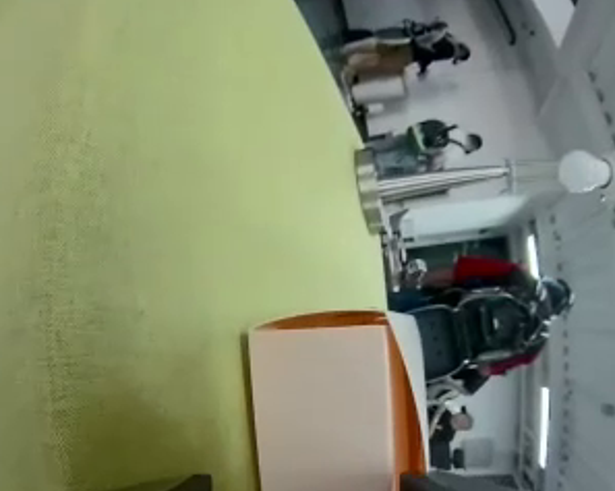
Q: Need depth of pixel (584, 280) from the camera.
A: 3.09 m
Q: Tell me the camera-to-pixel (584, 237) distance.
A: 3.07 m
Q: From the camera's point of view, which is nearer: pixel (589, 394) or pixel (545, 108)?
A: pixel (589, 394)
